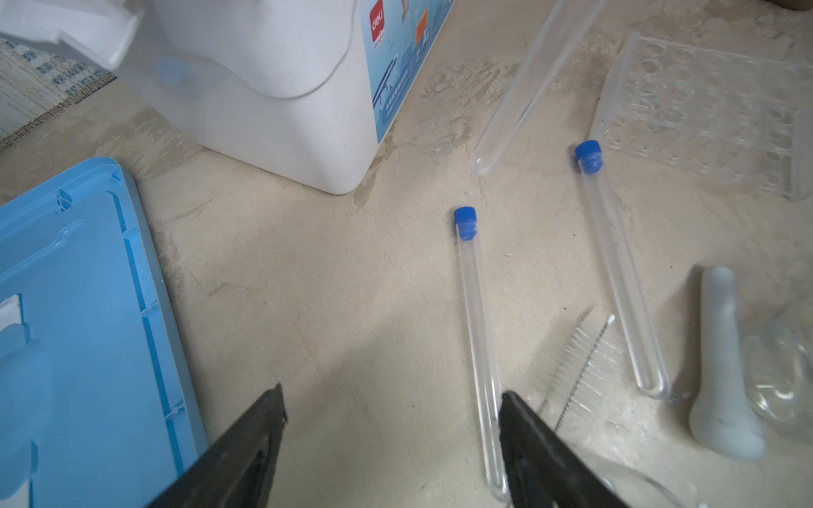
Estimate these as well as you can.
Operator: Rotating the image by a half turn, which half holds the white pestle, right or left?
Robot: Left
Operator: I want to add a text label beside the blue lid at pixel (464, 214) on its side away from the gripper. Should it go to the left or right of the blue lid?
Robot: Right
Operator: If I want to set a napkin beside the white pestle on the side away from the blue lid, which side of the white pestle is that in the image, left or right?
Robot: Right
